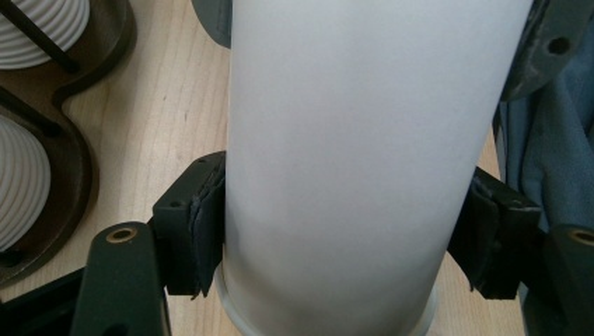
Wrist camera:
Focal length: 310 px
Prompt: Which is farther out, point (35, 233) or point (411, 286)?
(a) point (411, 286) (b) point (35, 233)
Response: b

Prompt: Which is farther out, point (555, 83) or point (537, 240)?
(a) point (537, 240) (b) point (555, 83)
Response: b

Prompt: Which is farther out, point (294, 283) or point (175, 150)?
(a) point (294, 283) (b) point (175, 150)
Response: b

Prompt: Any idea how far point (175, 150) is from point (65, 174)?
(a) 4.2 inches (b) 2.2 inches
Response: b

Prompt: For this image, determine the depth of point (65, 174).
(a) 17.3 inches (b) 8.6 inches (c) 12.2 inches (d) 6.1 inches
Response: d

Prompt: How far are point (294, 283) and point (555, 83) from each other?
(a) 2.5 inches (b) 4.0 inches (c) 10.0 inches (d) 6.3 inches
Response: c

